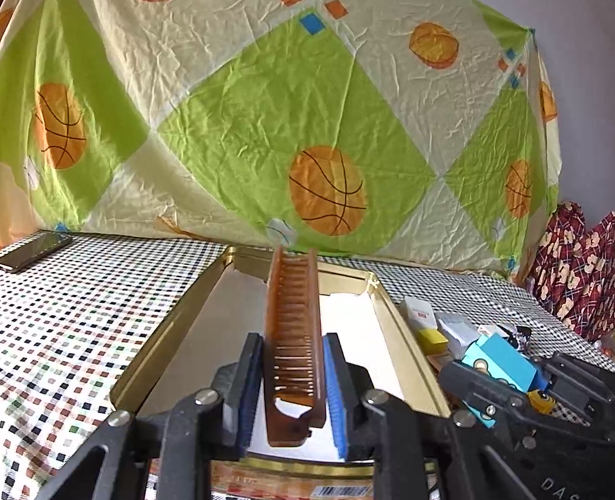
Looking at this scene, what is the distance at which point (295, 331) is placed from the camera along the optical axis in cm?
12.0

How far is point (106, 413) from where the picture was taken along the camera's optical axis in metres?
0.14

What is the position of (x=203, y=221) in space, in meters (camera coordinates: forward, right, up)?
(0.499, -0.186, 0.053)

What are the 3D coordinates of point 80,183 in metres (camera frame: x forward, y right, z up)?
(0.385, -0.393, 0.125)

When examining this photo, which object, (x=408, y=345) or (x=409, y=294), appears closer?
(x=408, y=345)

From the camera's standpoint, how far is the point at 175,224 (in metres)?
0.48

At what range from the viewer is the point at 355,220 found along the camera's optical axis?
541 mm

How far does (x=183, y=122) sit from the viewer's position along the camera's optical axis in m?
0.41

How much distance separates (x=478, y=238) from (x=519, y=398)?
639mm

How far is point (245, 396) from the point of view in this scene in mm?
78

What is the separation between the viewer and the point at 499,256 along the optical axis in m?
0.67

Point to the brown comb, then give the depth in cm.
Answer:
[293,323], 12.3 cm

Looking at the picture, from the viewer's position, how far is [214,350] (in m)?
0.23

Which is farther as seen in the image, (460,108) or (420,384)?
(460,108)

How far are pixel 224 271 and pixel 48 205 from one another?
39.0cm

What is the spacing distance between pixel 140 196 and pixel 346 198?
369 mm

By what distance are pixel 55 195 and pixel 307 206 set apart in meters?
0.47

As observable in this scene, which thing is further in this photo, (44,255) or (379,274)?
(379,274)
